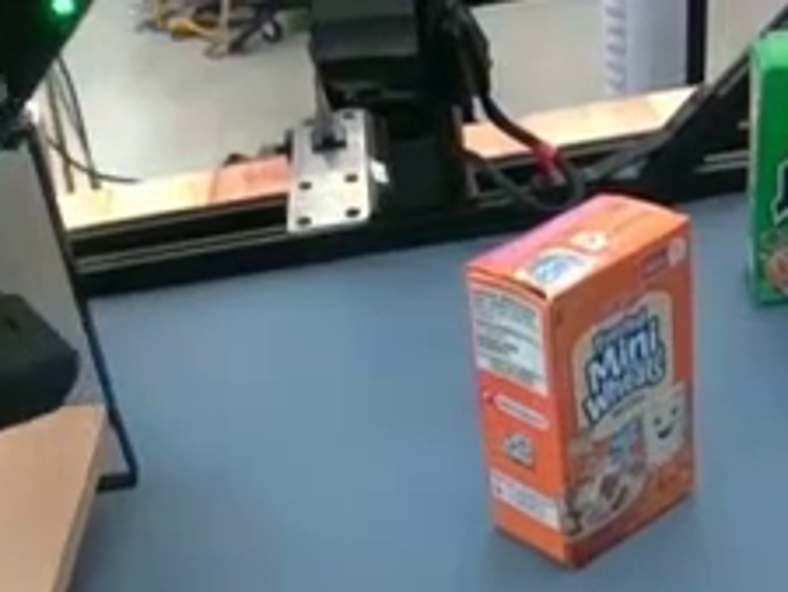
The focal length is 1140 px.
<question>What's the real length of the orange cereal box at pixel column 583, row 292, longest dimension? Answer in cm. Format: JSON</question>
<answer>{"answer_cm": 13.0}</answer>
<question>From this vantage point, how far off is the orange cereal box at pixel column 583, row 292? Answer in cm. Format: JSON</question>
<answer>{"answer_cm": 38.2}</answer>
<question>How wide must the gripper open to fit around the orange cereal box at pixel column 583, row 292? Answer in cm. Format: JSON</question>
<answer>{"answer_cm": 8.0}</answer>
